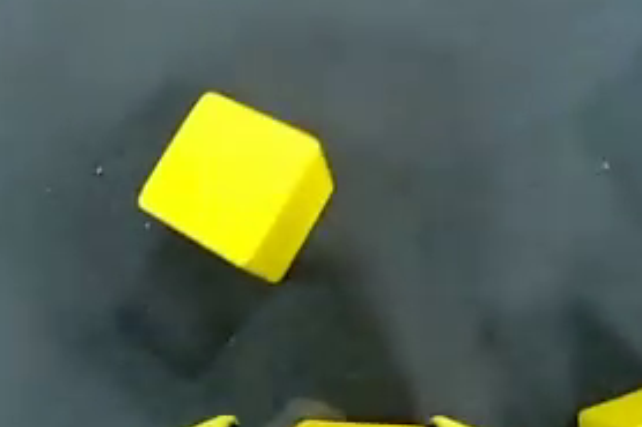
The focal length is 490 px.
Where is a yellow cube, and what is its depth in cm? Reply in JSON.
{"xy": [241, 183], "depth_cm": 9.8}
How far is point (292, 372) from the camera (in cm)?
11.8
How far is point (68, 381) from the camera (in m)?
0.123
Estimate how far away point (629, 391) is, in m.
0.108
